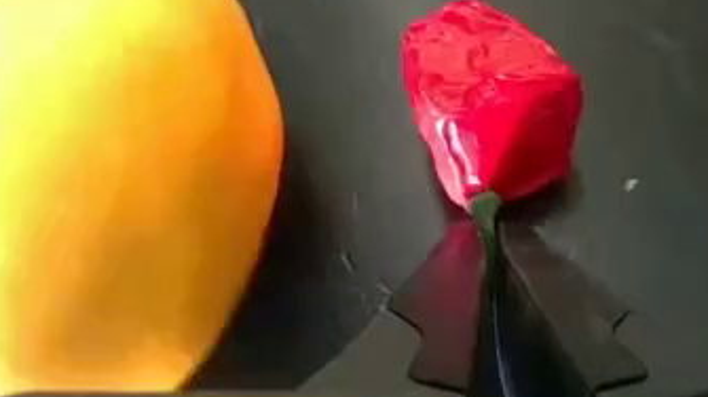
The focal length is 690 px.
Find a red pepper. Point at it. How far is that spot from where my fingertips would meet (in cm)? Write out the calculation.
Where the fingertips would meet: at (494, 258), depth ~ 11.0 cm
Red pepper: at (495, 89), depth ~ 10.6 cm
Forward = object depth - fingertip depth = 10.6 - 11.0 = -0.4 cm
Right of the fingertips ~ 0.0 cm
Down from the fingertips ~ -2.7 cm
Distance = sqrt(forward**2 + right**2 + down**2) = sqrt((-0.4)**2 + 0.0**2 + (-2.7)**2) = 2.7 cm
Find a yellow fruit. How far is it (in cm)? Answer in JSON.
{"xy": [11, 224], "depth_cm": 7.8}
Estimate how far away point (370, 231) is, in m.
0.121
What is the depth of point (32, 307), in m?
0.078
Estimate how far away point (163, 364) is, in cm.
9.0
